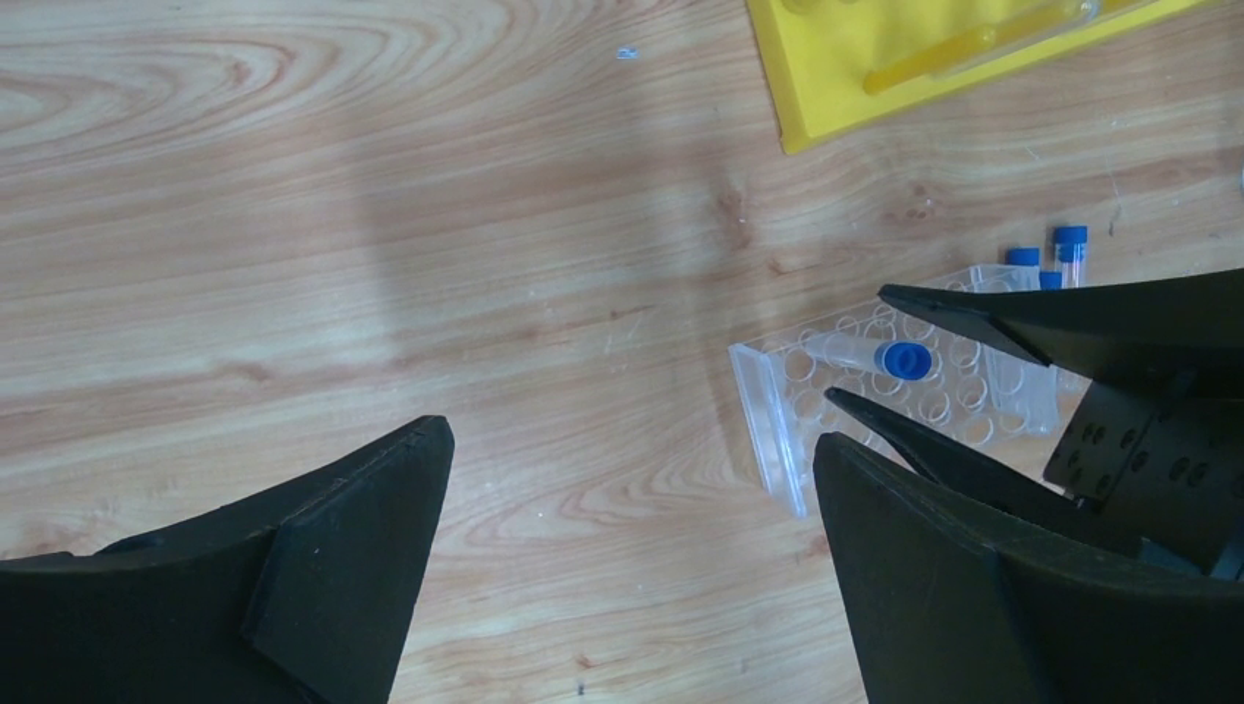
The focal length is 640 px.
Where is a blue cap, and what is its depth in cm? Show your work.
Pixel: (904, 358)
Endpoints: (877, 356), (932, 364)
Size in the image = √((932 - 877)² + (364 - 356)²) = 56 px
Real size ≈ 1.7 cm
Depth = focal length · real size / size in the image = 640 · 1.7 / 56 = 19.4 cm
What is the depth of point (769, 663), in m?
0.32
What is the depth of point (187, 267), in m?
0.24
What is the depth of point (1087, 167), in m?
0.31
